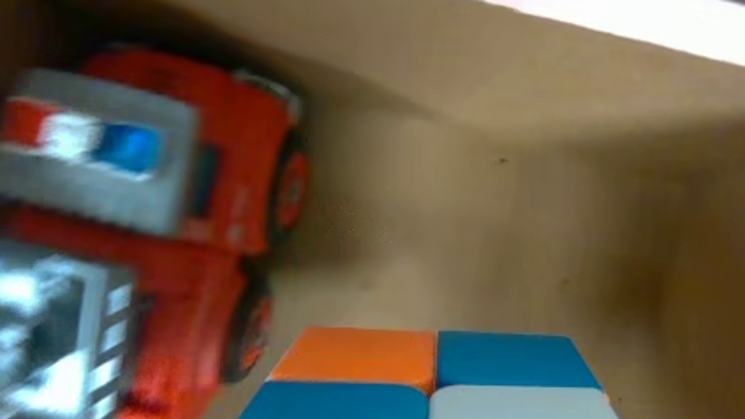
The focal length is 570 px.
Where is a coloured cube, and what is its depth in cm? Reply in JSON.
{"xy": [372, 356], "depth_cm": 9.4}
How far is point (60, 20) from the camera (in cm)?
13.8
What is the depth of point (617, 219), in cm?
18.2
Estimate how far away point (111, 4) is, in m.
0.132
